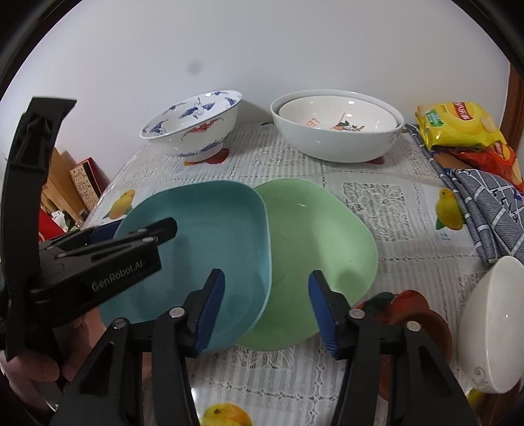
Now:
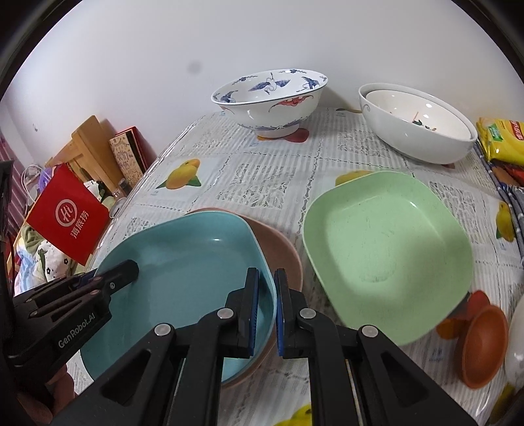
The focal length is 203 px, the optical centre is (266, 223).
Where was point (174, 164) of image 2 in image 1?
[116, 195]
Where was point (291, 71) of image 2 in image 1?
[216, 94]
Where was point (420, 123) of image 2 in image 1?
[346, 123]
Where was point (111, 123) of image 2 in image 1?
[71, 155]
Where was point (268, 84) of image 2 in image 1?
[196, 109]
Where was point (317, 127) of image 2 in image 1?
[238, 146]
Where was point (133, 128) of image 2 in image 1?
[89, 159]
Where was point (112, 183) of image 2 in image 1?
[75, 213]
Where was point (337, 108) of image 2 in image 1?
[263, 123]
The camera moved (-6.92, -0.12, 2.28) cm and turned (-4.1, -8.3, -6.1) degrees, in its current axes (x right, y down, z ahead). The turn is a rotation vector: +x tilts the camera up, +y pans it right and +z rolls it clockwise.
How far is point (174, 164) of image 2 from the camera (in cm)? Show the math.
Match in image 1: (116, 195)
Lens distortion: too large to triangulate
Depth by eye ≈ 31.3 cm
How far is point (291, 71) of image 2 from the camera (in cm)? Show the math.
Match in image 1: (216, 94)
Lens distortion: too large to triangulate
Depth by eye ≈ 29.3 cm
